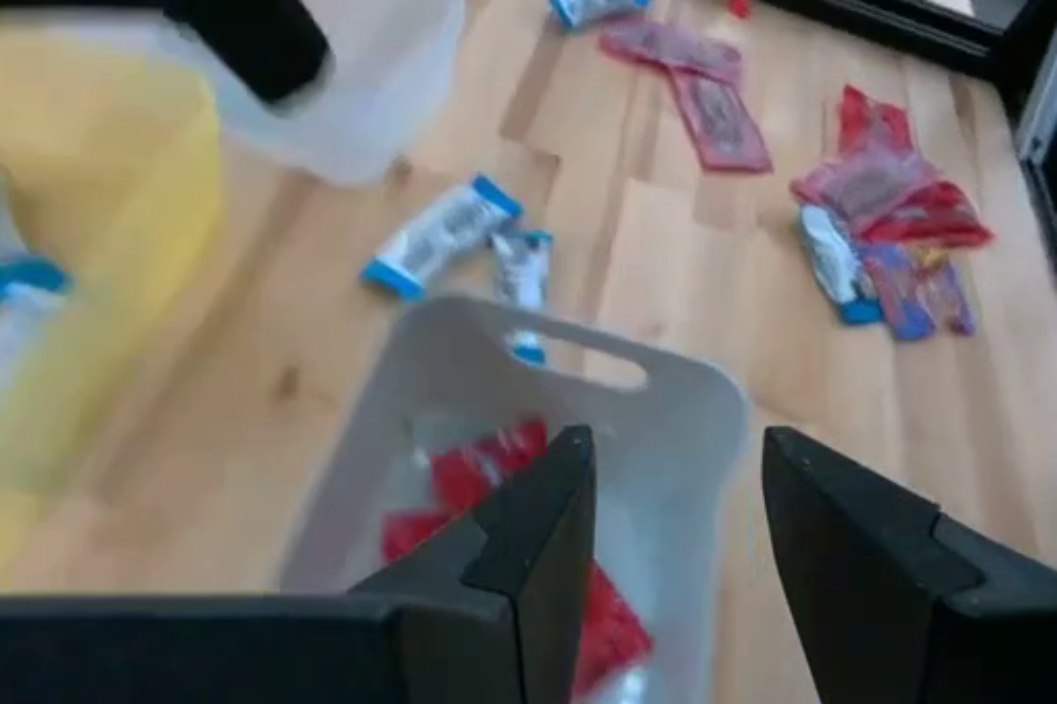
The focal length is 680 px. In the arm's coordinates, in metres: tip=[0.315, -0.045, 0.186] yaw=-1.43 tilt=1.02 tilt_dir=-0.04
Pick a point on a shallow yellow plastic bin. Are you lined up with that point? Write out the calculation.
Shallow yellow plastic bin: pixel (92, 120)
Spot straight below the gripper: (509, 675)
Error right in the picture ~ -0.224 m
Error up in the picture ~ 0.223 m
Picture right, in the arm's axes = (cos(yaw), sin(yaw)) = (cos(-1.43), sin(-1.43)) = (0.140, -0.990)
Picture up, in the arm's axes = (-sin(yaw), cos(yaw)) = (0.990, 0.140)
Move = error right * picture right + error up * picture up = -0.224 * (0.140, -0.990) + 0.223 * (0.990, 0.140) = (0.189, 0.253) m
Target = tip + move = (0.315, -0.045) + (0.189, 0.253) = (0.504, 0.208) m
Distance to move = sqrt(0.189**2 + 0.253**2) = 0.316 m
Lined up (within 0.02 m)? 0.316 >= 0.02, so no
